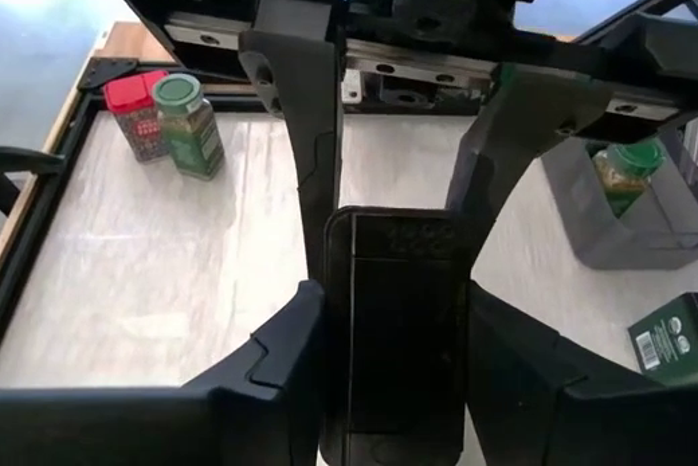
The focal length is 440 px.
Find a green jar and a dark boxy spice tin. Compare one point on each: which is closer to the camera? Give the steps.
Green jar: pixel (171, 114), depth ≈ 40.2 cm
Dark boxy spice tin: pixel (395, 327), depth ≈ 9.0 cm
Depths: 9.0 < 40.2
Closer to the camera: dark boxy spice tin
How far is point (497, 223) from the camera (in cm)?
47.5
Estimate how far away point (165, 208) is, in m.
0.46
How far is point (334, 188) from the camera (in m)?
0.13
